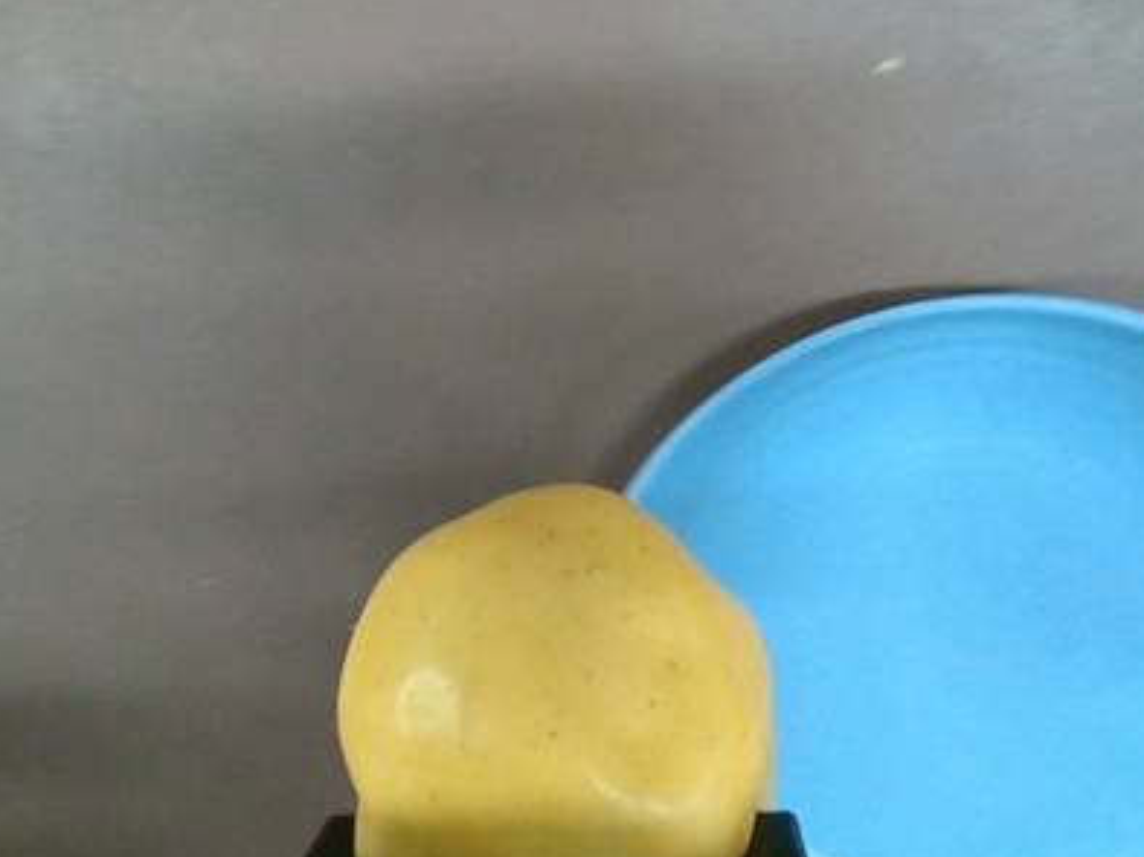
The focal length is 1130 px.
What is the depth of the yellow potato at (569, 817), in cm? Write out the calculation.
Actual size ~ 5.0 cm
Opposite edges: (358, 817), (753, 817)
Apparent size = 753 - 358 = 395 px
Depth = focal length * actual size / apparent size = 1130 * 5.0 / 395 = 14.3 cm
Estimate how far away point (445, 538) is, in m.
0.149
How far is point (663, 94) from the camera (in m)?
0.267
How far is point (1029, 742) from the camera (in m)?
0.298
